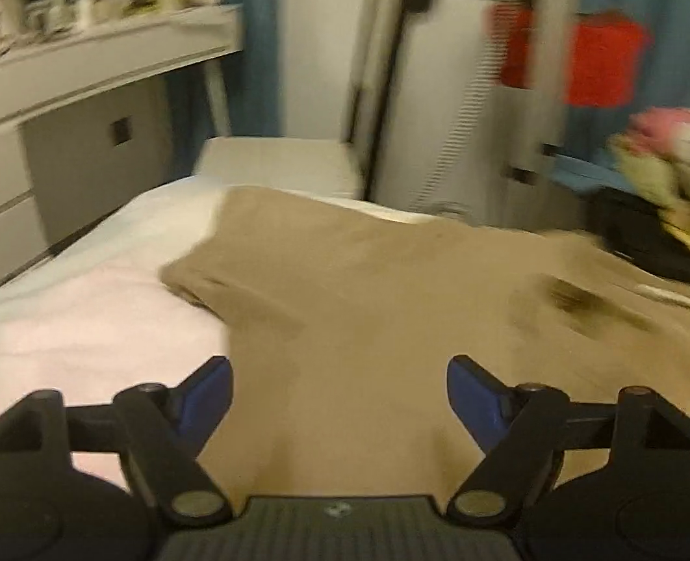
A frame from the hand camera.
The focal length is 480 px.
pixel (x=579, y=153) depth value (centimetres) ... 117.0
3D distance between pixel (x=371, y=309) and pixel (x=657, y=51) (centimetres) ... 121.0
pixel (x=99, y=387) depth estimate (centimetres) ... 28.2
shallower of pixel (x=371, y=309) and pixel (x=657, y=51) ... pixel (x=371, y=309)
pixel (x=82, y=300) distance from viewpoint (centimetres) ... 35.0
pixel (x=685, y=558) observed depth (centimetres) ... 4.3
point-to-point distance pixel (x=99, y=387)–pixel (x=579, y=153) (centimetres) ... 126.4
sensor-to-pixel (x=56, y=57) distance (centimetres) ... 88.6
